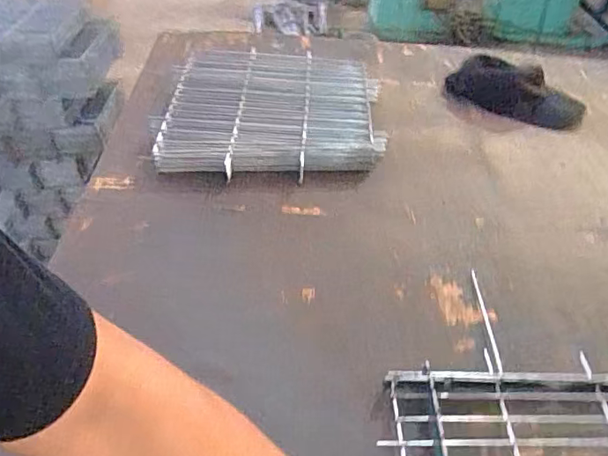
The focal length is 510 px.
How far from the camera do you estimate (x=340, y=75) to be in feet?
3.29

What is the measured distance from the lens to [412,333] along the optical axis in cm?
62.3

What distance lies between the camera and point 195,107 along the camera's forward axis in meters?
0.89

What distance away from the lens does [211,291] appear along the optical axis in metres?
0.68

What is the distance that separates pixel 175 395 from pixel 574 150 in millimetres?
873

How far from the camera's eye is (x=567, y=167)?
2.905ft

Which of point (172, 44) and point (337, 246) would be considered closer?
point (337, 246)

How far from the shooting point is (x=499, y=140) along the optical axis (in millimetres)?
938

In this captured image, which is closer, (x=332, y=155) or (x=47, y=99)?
(x=332, y=155)

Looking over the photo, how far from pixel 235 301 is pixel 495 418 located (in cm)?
33.6

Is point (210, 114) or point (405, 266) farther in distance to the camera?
point (210, 114)

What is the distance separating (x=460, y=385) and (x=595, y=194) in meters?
0.47

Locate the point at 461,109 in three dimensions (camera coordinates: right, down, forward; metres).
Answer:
(0.307, -0.231, 1.000)

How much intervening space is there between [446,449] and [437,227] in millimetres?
340

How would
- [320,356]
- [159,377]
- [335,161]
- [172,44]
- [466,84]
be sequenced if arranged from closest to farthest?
[159,377] → [320,356] → [335,161] → [466,84] → [172,44]

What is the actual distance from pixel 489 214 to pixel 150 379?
638 millimetres

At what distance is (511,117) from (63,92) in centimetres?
107.4

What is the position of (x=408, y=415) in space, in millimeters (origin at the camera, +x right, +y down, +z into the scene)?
(109, 196, 536)

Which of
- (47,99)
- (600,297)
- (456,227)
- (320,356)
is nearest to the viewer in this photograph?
(320,356)

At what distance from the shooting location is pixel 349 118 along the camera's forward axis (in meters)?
0.91

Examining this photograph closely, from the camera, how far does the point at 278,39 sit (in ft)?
3.79

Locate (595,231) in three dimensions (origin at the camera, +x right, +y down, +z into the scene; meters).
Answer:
(0.443, 0.005, 0.781)

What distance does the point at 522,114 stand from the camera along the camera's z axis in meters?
0.98
